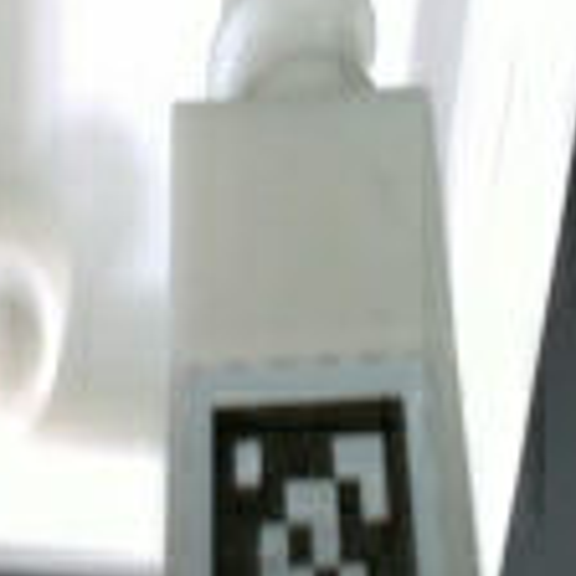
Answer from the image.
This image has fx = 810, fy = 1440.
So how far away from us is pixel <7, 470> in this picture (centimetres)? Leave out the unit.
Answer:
25.6
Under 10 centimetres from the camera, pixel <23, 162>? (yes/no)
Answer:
no
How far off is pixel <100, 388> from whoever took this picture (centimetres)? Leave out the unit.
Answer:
27.3
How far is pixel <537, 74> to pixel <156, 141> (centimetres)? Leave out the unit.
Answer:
11.4
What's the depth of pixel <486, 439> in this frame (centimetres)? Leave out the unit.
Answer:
26.2
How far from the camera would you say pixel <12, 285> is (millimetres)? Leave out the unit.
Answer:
253
